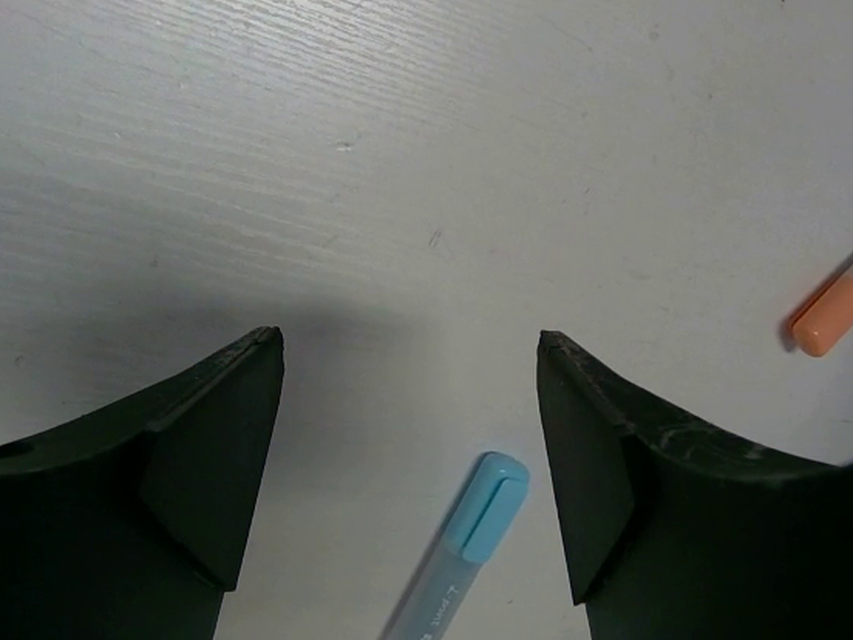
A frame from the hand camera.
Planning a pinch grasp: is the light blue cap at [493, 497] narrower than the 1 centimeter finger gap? no
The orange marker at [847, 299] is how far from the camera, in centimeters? approximately 31.4 centimeters
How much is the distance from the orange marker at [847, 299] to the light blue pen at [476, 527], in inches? approximately 9.0 inches
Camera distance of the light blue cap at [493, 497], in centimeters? approximately 25.6 centimeters
